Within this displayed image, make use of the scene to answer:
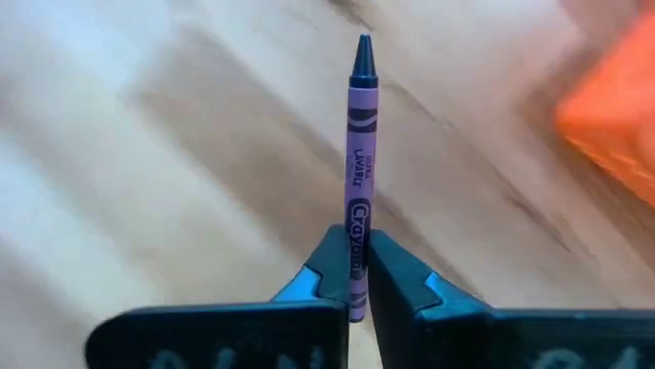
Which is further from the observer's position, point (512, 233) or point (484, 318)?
point (512, 233)

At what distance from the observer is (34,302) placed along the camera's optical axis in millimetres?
144

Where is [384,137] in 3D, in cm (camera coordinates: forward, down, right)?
(12.2, -1.7, 1.9)

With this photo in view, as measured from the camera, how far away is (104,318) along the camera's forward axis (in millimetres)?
144

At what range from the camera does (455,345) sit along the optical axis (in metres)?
0.045

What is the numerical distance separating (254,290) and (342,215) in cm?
4.9

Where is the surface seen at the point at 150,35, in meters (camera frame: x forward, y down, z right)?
(0.119, -0.054, -0.066)

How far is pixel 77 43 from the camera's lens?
0.395 feet

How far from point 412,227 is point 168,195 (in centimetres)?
9.7

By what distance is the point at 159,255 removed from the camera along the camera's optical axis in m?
0.137

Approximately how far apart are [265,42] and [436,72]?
0.201 feet

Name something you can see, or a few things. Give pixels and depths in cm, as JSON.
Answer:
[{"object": "thin purple wax crayon", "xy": [359, 164], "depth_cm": 9.2}]

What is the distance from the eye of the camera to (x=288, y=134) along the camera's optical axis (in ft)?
0.406

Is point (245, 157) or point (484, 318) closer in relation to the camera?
point (484, 318)

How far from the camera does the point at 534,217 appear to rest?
0.413ft

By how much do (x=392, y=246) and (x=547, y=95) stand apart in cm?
8.1

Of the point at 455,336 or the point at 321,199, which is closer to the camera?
the point at 455,336

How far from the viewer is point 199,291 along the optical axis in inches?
5.48
